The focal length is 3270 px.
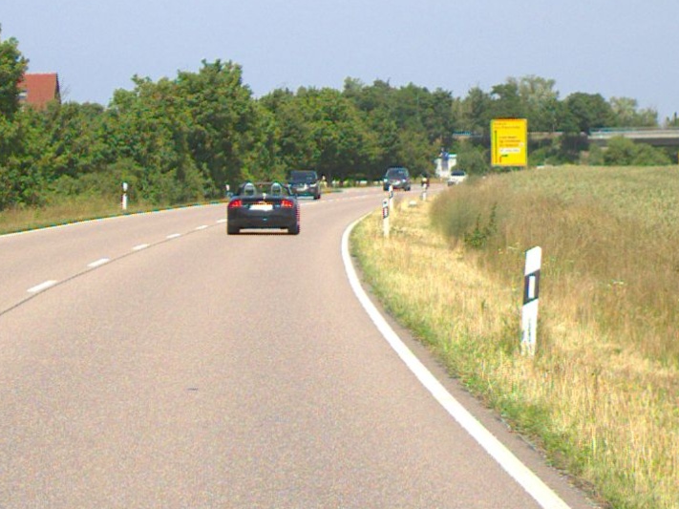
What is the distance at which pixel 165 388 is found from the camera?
73.8 ft

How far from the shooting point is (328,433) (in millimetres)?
19008

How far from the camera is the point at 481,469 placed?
16.7 m

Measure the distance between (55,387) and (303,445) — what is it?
4.93 m

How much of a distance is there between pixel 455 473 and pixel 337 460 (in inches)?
32.5

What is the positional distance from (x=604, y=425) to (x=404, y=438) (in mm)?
1160

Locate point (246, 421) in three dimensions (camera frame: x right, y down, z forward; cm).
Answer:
(-56, 100, 1968)

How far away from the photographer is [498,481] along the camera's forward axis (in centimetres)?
1624

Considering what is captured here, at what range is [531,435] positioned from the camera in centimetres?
1900

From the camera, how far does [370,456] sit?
17489mm

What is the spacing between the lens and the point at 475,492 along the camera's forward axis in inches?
617

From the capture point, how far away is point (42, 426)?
752 inches

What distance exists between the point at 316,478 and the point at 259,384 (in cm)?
693

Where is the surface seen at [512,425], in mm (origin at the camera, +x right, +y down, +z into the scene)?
(1021, 1006, 19433)

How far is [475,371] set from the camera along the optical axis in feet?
80.3

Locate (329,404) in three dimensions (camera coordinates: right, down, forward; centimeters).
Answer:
(-6, 96, 2120)
